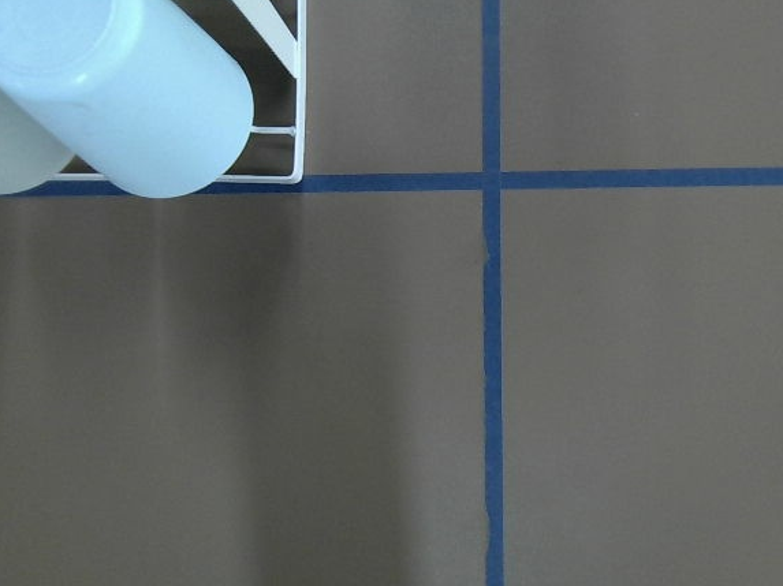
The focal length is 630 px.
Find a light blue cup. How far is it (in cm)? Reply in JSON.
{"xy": [100, 56], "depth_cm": 19.6}
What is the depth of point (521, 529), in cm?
34.4
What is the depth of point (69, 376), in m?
0.356
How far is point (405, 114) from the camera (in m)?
0.351
